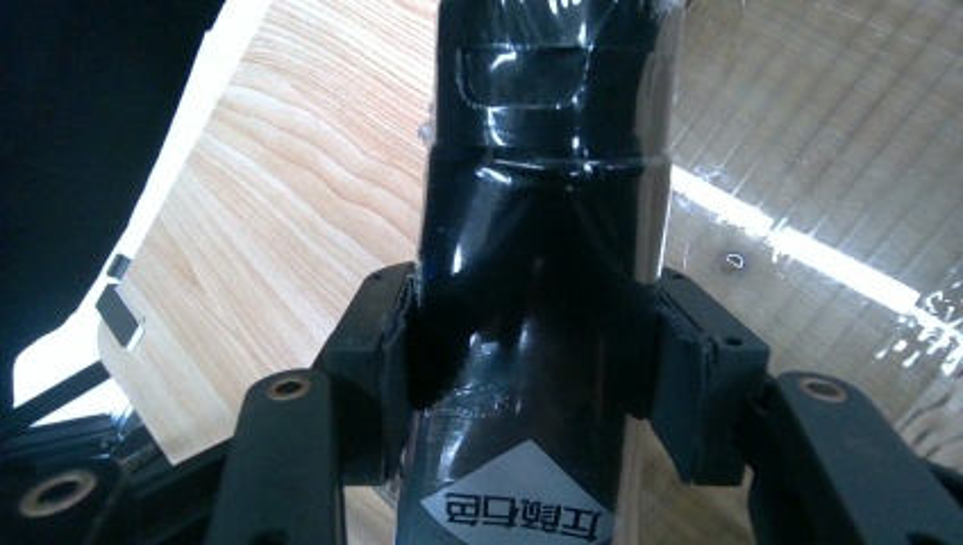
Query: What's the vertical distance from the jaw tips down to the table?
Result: 10.8 centimetres
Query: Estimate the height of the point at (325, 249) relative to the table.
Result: 0.0 centimetres
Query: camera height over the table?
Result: 21.5 centimetres
